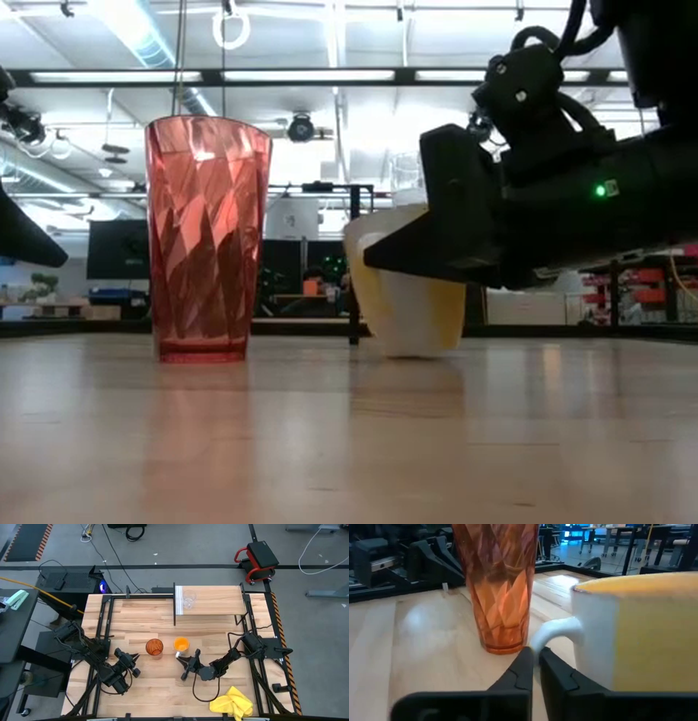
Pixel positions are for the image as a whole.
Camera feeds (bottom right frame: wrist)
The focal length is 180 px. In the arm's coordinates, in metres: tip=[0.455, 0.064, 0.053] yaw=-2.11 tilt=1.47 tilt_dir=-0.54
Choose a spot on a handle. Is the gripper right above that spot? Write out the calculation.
Handle: pixel (553, 633)
Where the gripper would land: (538, 653)
Error right in the image ~ 0.009 m
Error up in the image ~ -0.001 m
Image right, in the arm's axes = (cos(yaw), sin(yaw)) = (cos(-2.11), sin(-2.11)) = (-0.513, -0.858)
Image up, in the arm's axes = (-sin(yaw), cos(yaw)) = (0.858, -0.513)
Move = error right * image right + error up * image up = 0.009 * (-0.513, -0.858) + (-0.001) * (0.858, -0.513) = (-0.005, -0.007) m
New position = tip + move = (0.455, 0.064) + (-0.005, -0.007) = (0.450, 0.057) m
Distance to move = sqrt((-0.005)**2 + (-0.007)**2) = 0.009 m
Lined up (within 0.02 m)? 0.009 < 0.02, so yes
